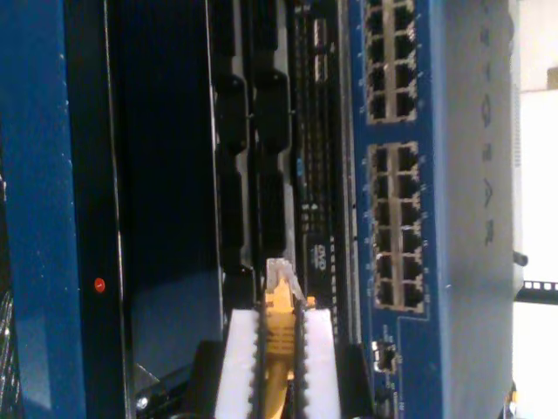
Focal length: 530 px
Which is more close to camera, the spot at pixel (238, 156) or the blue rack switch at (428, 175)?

The blue rack switch at (428, 175)

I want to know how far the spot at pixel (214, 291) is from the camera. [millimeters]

Around 327 mm

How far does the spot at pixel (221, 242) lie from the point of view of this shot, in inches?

Around 12.6 in

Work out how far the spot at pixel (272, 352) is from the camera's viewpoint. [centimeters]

Around 12.8 cm

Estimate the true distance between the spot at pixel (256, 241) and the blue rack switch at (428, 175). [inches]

Around 4.1 in

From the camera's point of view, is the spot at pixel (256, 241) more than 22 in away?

Nope

